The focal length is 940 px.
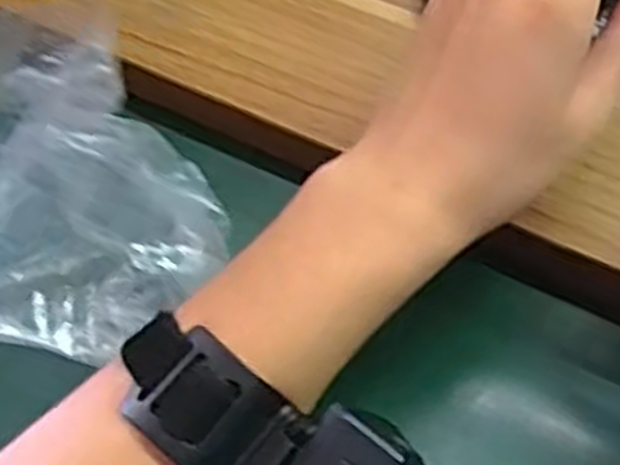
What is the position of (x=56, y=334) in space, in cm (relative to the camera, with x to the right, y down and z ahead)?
(-8.9, 3.6, 36.6)

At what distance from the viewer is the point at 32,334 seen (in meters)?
0.37

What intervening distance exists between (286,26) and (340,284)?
0.19m

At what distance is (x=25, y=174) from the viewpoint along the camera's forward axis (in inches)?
14.73

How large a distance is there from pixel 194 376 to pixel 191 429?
0.053 ft

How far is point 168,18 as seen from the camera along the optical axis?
0.46 m

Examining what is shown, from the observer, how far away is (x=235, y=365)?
1.031ft

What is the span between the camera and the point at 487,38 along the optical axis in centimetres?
30.9

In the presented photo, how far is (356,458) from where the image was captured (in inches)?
11.78

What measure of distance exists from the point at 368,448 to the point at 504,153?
0.350 feet

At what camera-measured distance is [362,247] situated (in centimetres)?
31.7

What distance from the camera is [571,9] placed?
0.30 m

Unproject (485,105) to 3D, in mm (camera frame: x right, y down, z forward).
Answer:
(59, -43, 311)

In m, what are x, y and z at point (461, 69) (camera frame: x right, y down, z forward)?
(0.052, -0.056, 0.314)

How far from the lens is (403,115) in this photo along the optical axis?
1.078ft
